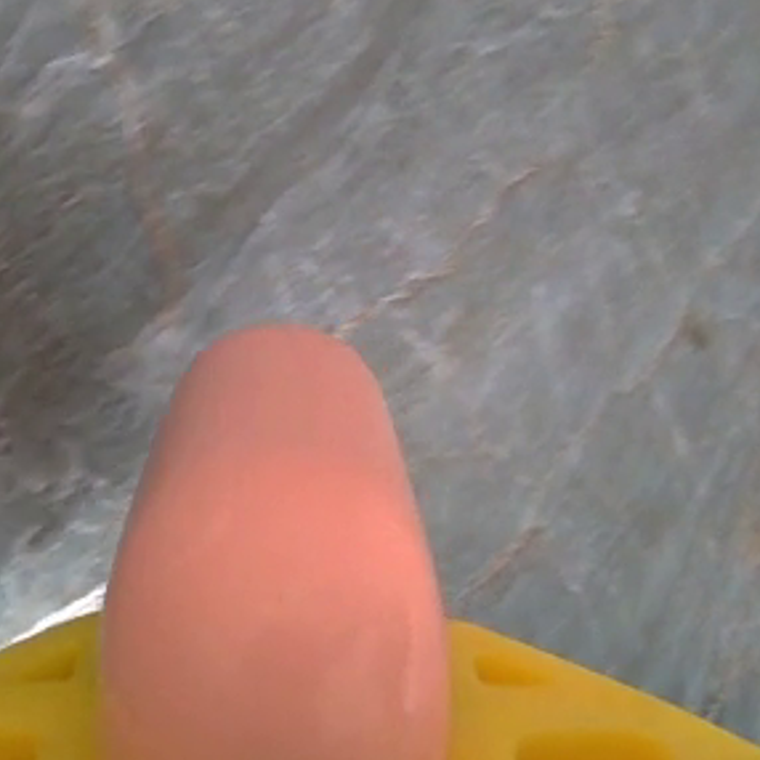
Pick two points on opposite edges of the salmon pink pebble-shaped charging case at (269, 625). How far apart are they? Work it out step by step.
True size ≈ 2.1 cm
Endpoints: (104, 625), (445, 625)
Size in the image = 445 − 104 = 341 px
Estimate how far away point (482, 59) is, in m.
0.170
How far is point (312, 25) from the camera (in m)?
0.145
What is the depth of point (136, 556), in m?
0.066
